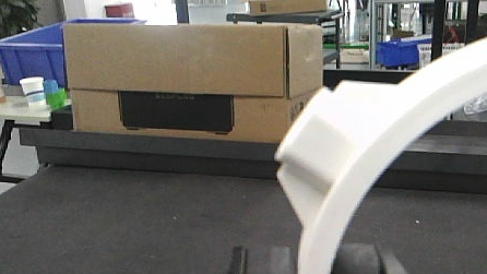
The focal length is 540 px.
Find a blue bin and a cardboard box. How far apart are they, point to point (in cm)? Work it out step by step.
Blue bin: pixel (34, 52), depth ≈ 167.2 cm
Cardboard box: pixel (206, 81), depth ≈ 99.9 cm
Gap across the image ≈ 67.3 cm
Depth gap = 167.2 - 99.9 = 67.3 cm
Straight-line distance = √(gap across the image² + depth gap²) = √(67.3² + 67.3²) = 95.2 cm
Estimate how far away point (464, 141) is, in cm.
111.3
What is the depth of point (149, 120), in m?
1.055
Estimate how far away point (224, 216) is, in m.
0.891
